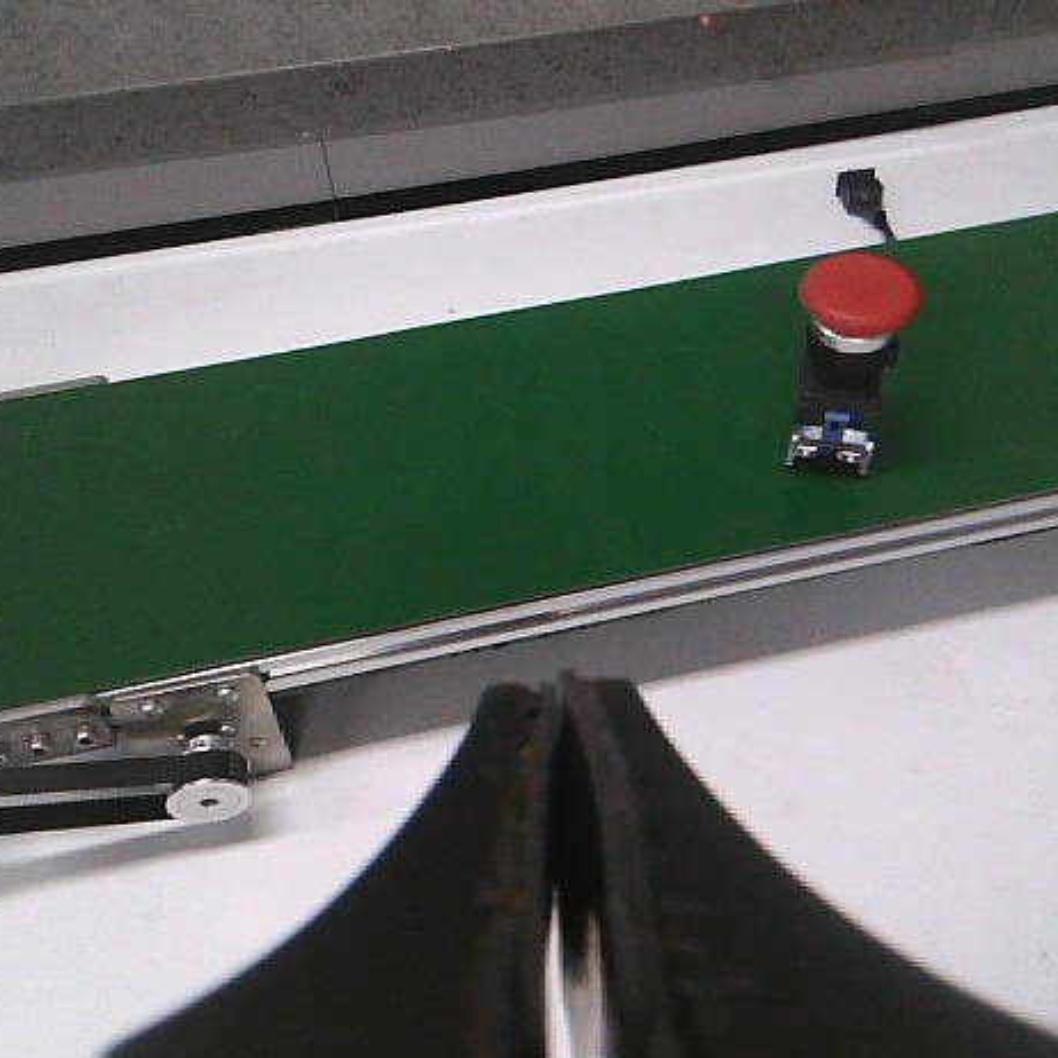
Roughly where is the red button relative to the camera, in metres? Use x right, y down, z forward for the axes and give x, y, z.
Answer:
(0.102, -0.067, 0.374)
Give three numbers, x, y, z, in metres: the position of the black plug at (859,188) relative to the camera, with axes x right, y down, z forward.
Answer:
(0.169, -0.171, 0.622)
